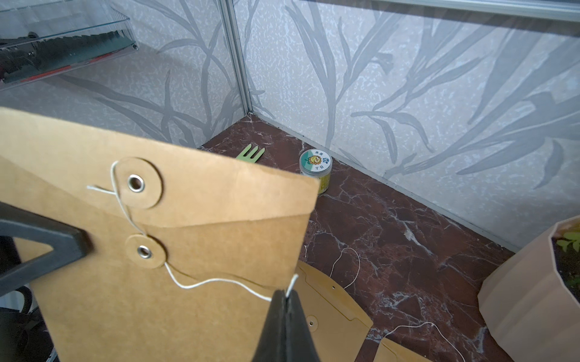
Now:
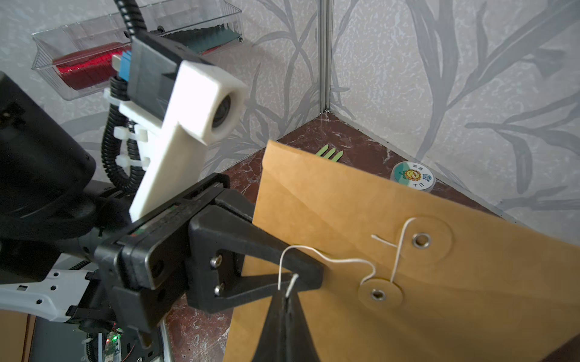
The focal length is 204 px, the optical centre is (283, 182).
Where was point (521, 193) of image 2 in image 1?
[394, 163]
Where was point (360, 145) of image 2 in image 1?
[280, 141]
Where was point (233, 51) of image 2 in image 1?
[135, 58]
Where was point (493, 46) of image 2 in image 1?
[352, 51]
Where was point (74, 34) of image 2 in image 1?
out of view
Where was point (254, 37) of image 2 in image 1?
[157, 44]
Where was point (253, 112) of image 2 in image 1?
[172, 119]
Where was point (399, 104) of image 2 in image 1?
[304, 102]
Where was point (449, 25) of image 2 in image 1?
[322, 34]
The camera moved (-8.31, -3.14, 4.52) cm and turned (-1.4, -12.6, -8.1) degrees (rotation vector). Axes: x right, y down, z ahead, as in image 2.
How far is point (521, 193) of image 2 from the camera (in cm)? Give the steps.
Match in image 1: (394, 163)
Lens distortion: small
Without the rotation = (394, 163) rotated by (1.4, 12.6, 8.1) degrees = (464, 176)
Shift in x = 464 - 521 = -57 px
Pixels from centre = 464 - 283 = 181 px
Depth = (focal length · move right - pixels from centre · move ahead) / shift = (204 · (-8.31) - 181 · 4.52) / (-57) = (-1695.24 - 818.12) / (-57) = -2513.36 / (-57) = 44.1 cm
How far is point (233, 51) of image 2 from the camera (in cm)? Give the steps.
Match in image 1: (135, 58)
Lens distortion: small, but non-square pixels can throw off triangulation
Depth by eye ≈ 55.2 cm
